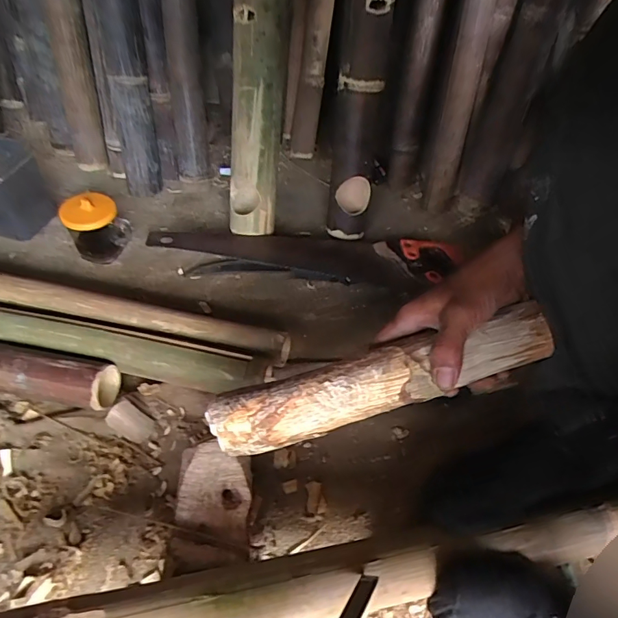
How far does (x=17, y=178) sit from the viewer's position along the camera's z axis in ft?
2.162

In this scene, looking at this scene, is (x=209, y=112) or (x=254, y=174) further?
(x=209, y=112)

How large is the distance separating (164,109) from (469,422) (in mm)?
697

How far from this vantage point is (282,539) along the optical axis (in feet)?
1.505

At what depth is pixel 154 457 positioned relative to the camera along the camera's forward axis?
0.510 m

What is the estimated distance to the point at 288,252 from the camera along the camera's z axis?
686mm

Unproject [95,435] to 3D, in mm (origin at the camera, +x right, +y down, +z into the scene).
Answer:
(-249, 147, 520)

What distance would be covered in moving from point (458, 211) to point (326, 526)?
588mm

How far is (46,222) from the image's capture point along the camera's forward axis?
2.446ft

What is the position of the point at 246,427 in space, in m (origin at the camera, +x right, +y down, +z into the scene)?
(-0.058, 0.109, 0.411)

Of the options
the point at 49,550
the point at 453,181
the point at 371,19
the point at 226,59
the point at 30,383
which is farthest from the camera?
the point at 226,59

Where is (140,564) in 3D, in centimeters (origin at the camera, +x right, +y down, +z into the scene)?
(-16.7, 25.3, 44.2)

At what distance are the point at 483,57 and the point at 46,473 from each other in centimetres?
82.1

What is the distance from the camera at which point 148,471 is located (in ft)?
1.638

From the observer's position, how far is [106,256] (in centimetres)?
71.0

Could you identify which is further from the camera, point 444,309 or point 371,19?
point 371,19

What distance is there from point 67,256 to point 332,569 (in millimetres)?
607

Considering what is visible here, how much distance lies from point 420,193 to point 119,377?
622 mm

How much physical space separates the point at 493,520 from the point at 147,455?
369 millimetres

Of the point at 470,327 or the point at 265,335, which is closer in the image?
the point at 470,327

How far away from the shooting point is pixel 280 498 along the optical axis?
48.4cm

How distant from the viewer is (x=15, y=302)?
23.91 inches

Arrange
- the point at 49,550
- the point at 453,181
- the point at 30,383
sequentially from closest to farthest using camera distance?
the point at 49,550, the point at 30,383, the point at 453,181
